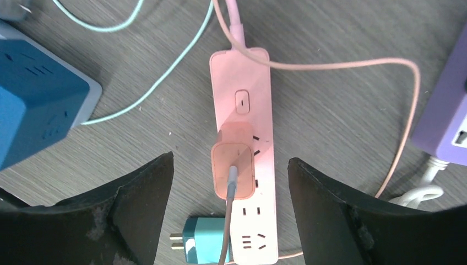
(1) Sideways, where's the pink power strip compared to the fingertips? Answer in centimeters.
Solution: Right: 0.7cm.
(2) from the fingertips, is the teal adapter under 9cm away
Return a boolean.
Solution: False
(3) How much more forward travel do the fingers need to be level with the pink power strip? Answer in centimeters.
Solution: 6.2cm.
